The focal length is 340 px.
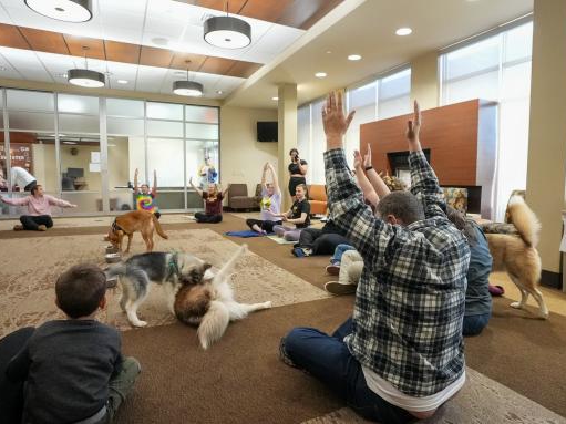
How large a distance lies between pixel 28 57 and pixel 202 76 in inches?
143

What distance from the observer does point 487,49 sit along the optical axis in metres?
5.44

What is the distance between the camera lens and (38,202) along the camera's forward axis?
705 centimetres

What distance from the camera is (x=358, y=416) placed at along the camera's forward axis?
1.41m

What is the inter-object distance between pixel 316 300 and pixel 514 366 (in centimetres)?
142

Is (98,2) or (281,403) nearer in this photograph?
(281,403)

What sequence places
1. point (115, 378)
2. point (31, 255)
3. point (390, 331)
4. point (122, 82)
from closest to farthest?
point (390, 331), point (115, 378), point (31, 255), point (122, 82)

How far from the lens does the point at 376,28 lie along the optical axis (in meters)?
5.32

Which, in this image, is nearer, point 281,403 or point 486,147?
point 281,403

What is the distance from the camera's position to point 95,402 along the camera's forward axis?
1.16m

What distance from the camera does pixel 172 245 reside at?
17.1 feet

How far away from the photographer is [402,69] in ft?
23.6

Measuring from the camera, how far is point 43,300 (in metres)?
2.80

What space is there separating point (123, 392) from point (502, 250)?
2.61 meters

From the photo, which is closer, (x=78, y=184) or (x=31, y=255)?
(x=31, y=255)

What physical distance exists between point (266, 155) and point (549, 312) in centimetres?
1053

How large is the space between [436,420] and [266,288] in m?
1.92

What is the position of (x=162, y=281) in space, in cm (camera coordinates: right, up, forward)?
(-83, -48, 242)

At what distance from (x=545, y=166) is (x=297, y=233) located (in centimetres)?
318

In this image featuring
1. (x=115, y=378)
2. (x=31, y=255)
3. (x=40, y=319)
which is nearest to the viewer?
(x=115, y=378)

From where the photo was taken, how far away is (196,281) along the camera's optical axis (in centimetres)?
231

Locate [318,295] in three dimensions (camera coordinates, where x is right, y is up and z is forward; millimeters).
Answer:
(310, -714, 2948)

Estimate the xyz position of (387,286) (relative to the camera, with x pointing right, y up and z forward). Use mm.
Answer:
(353, -250, 1147)
